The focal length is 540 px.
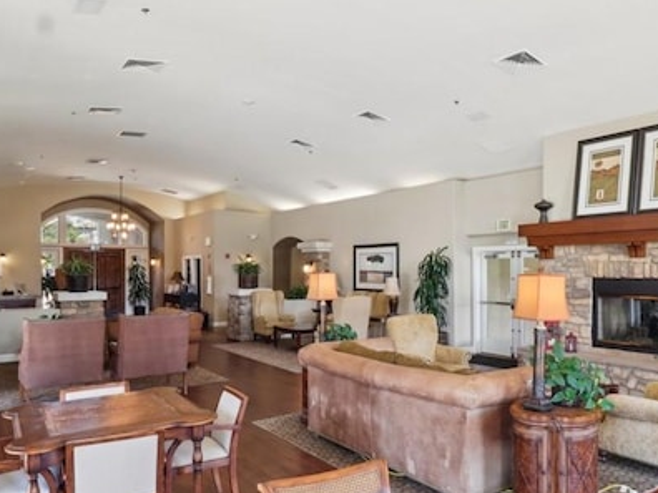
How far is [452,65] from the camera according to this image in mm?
5799

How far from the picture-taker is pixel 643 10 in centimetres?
436

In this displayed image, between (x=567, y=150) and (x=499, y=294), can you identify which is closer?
(x=567, y=150)

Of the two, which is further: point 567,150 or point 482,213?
point 482,213

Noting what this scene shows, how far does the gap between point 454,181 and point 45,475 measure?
7788mm

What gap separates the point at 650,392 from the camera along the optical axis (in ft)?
13.6

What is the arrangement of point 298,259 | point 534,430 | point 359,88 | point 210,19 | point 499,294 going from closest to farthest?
1. point 534,430
2. point 210,19
3. point 359,88
4. point 499,294
5. point 298,259

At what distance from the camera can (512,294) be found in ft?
28.4

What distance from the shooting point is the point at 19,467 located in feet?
9.60

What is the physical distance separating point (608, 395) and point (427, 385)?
5.20ft

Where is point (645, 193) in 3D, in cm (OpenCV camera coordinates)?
(371, -63, 604)

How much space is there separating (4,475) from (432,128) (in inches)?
252

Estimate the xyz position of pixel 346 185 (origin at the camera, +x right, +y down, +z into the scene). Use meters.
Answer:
(0.40, -1.24, 11.30)

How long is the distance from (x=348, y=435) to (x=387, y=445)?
0.55 metres

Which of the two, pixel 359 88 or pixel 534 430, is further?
pixel 359 88

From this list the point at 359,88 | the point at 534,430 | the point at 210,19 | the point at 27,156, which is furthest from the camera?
the point at 27,156

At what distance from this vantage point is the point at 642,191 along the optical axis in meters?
6.07

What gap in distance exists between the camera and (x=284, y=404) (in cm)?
643

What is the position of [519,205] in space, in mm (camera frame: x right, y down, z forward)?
(3030, -656, 8386)

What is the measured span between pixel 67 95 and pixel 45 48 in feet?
5.47

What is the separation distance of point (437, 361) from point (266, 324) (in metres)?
5.80

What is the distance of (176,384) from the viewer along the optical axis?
25.9 ft

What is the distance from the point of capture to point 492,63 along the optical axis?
565 centimetres
